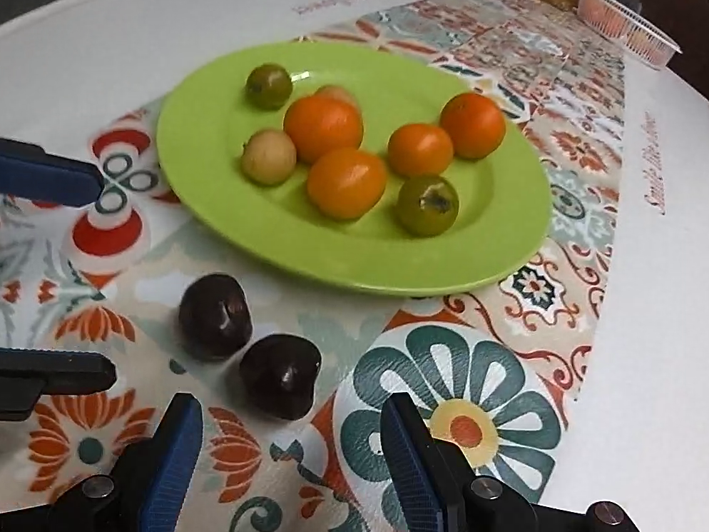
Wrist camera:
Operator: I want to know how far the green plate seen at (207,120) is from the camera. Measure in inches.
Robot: 8.8in.
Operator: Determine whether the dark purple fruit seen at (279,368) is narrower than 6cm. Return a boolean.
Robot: True
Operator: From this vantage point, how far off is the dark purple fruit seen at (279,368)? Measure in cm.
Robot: 13.9cm.
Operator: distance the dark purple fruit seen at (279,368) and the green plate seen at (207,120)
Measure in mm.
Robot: 150mm.
